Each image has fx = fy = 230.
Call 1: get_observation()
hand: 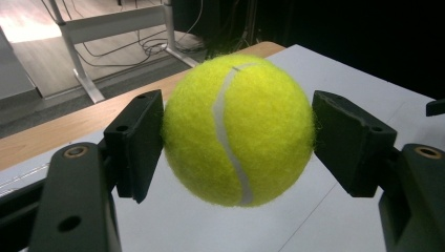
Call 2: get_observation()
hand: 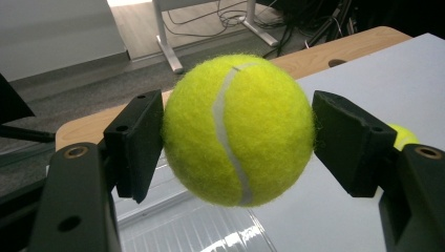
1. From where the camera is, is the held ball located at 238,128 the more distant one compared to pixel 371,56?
No.
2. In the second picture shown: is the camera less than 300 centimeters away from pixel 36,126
Yes.
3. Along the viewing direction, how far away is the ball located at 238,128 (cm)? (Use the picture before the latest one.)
Approx. 8.5 centimeters.
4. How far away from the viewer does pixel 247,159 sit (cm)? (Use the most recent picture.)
Approx. 8.6 centimeters.
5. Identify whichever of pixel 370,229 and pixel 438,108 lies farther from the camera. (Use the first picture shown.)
Pixel 438,108.
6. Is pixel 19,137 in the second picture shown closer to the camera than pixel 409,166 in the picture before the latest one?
No.
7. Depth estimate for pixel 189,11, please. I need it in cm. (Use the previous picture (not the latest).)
Approx. 187.5 centimeters.
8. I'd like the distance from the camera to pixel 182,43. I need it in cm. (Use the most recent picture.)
Approx. 179.4 centimeters.
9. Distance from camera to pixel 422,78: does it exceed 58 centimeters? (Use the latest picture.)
No.
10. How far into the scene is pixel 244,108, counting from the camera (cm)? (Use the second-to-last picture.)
Approx. 8.5 centimeters.
